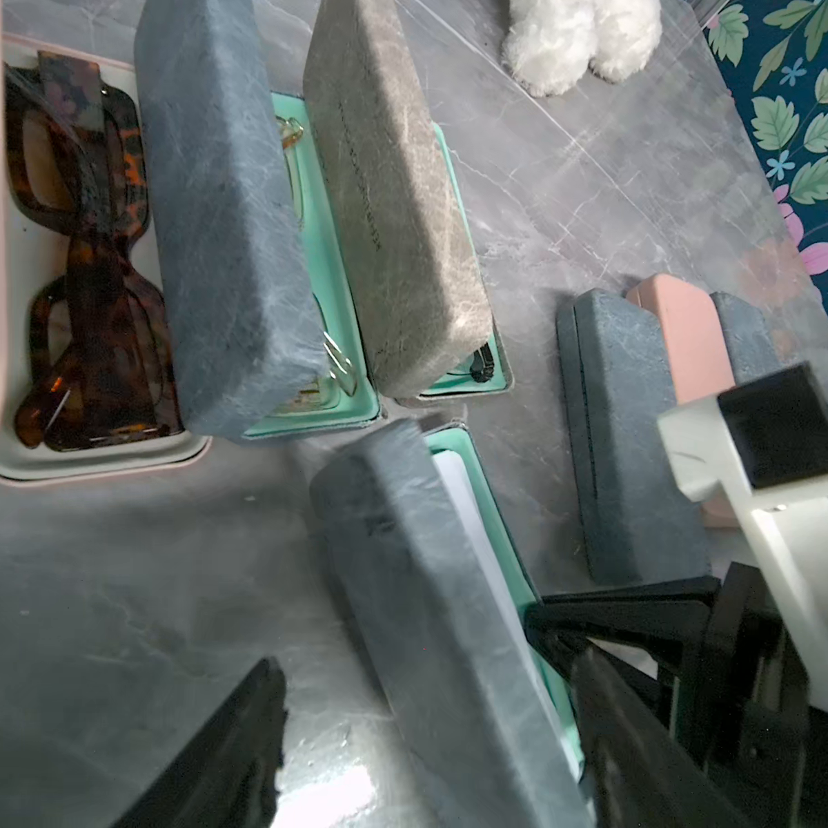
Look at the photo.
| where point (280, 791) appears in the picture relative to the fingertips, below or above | below |
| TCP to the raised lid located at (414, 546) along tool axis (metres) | 0.045 |
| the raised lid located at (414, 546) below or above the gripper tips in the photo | above |
